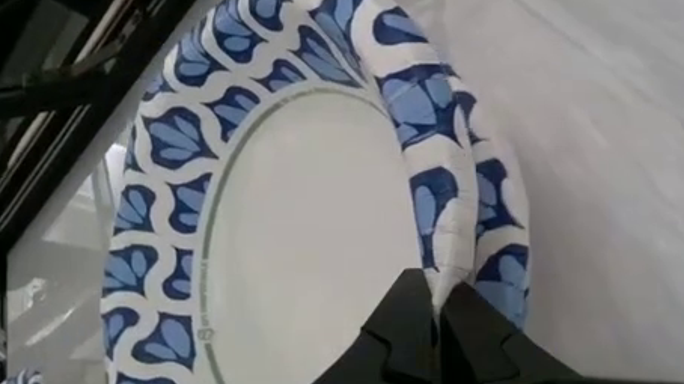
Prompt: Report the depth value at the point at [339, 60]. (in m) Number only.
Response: 0.160

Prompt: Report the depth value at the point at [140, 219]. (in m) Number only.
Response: 0.207

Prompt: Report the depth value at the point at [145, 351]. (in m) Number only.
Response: 0.189

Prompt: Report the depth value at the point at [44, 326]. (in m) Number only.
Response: 0.396

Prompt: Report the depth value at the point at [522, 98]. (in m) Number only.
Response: 0.188

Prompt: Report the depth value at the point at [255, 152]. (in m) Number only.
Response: 0.206

